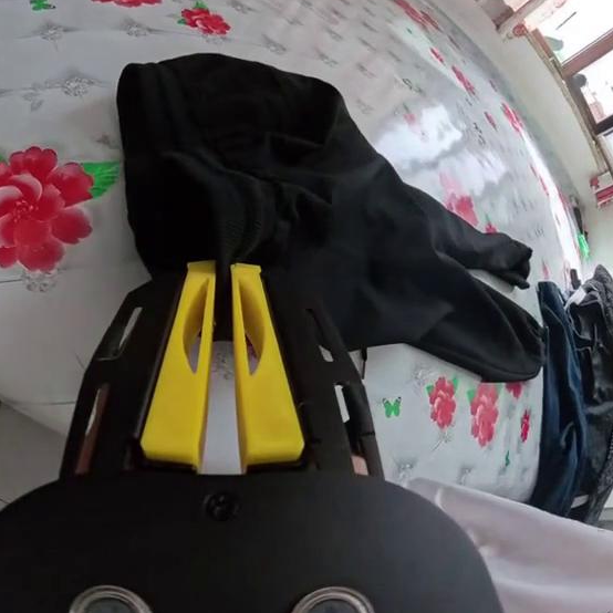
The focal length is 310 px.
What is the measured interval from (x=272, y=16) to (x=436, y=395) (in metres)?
0.808

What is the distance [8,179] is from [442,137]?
937mm

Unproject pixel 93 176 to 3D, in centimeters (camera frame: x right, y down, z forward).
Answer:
(-22.3, -13.7, 25.8)

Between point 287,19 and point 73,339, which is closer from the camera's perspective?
point 73,339

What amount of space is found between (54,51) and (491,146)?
1.359 meters

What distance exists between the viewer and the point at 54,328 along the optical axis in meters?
0.221

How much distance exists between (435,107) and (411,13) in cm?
80.2

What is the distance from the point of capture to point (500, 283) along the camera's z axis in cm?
73.8

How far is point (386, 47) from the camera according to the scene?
28.91 inches

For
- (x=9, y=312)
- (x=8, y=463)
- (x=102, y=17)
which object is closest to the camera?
(x=9, y=312)

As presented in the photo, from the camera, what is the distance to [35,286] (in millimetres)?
212

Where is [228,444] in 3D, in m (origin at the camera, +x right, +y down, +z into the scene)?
(-0.074, 0.145, 0.304)

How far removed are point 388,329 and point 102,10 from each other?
26.12 inches

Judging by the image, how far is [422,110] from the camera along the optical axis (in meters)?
0.724

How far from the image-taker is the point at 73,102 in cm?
24.5

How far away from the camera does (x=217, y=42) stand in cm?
38.0

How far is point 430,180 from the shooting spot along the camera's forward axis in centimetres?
64.0

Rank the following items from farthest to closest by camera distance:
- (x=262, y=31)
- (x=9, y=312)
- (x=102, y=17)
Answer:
(x=262, y=31) > (x=102, y=17) > (x=9, y=312)

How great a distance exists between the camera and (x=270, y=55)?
0.440m

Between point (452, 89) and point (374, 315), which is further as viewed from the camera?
point (452, 89)

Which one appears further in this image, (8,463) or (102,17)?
(8,463)

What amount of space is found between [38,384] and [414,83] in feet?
3.512

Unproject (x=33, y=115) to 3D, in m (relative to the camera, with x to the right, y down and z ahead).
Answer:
(-0.304, -0.217, 0.216)
